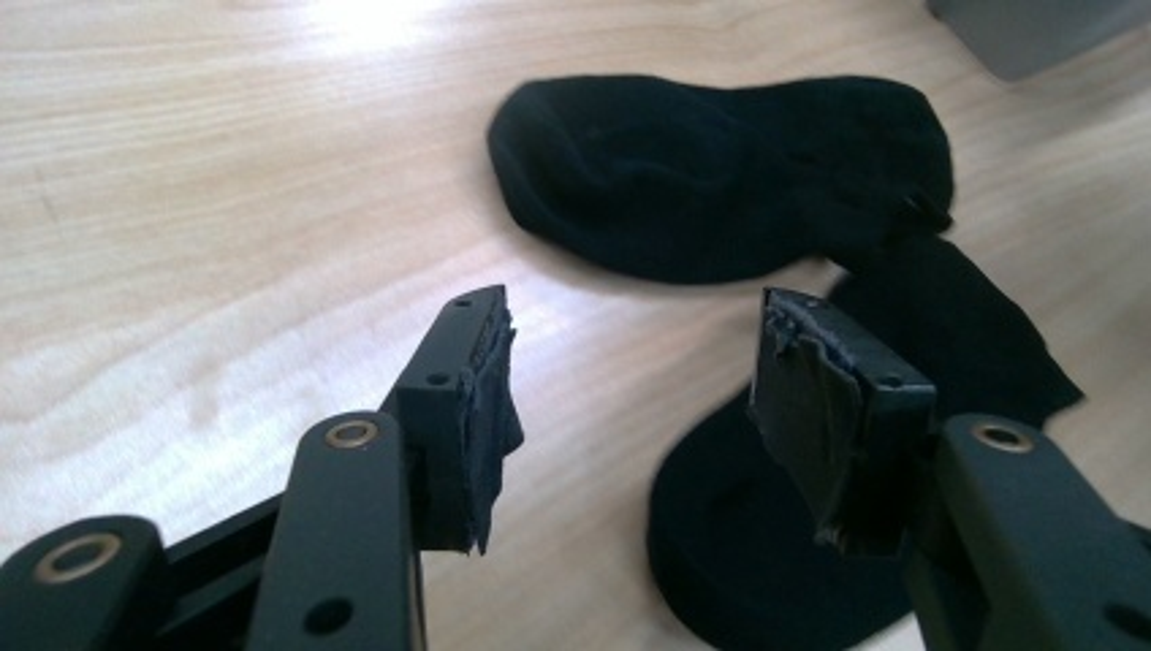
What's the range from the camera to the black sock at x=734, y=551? 0.149 m
